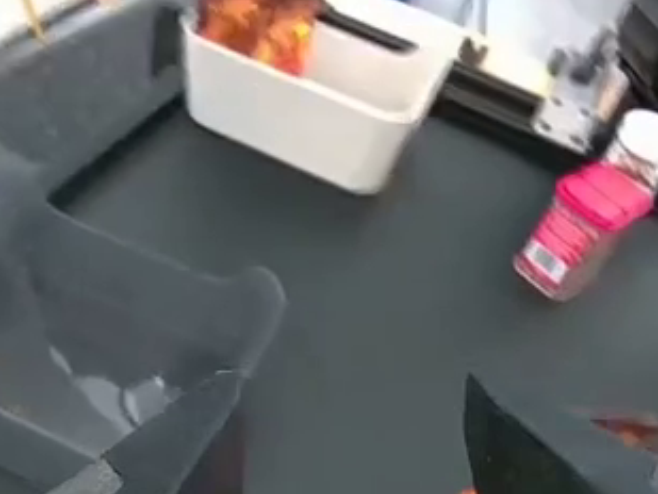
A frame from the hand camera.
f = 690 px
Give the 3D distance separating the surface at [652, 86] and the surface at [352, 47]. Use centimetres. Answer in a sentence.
A straight line from the surface at [652, 86] to the surface at [352, 47] would be 25.6 cm long.
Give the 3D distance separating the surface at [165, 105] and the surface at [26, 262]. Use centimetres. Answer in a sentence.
A straight line from the surface at [165, 105] to the surface at [26, 262] would be 20.8 cm long.
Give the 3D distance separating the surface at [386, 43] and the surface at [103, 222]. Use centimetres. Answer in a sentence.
A straight line from the surface at [386, 43] to the surface at [103, 222] would be 36.8 cm long.
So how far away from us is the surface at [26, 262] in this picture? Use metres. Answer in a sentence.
From the viewpoint of this photo, the surface at [26, 262] is 0.424 m away.
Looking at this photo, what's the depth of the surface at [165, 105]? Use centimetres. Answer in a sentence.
The surface at [165, 105] lies at roughly 57.9 cm from the camera.
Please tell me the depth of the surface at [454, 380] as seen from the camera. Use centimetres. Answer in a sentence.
The surface at [454, 380] appears at a camera distance of 45.9 cm.
